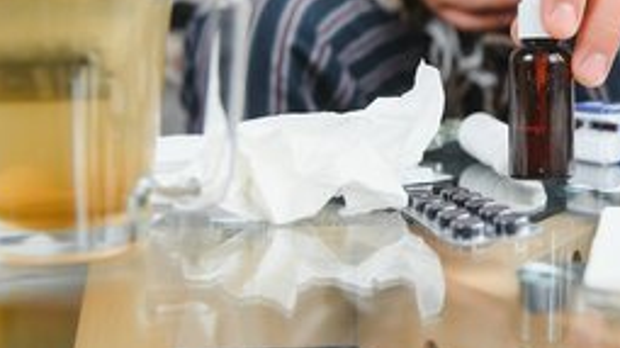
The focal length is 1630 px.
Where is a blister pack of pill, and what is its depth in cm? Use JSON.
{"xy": [465, 215], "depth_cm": 64.4}
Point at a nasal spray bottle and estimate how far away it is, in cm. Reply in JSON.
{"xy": [533, 79], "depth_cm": 72.0}
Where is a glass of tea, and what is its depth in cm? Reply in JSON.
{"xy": [71, 69], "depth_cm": 57.2}
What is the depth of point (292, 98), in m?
1.026
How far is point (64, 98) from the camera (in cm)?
57.3
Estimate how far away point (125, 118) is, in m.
0.587
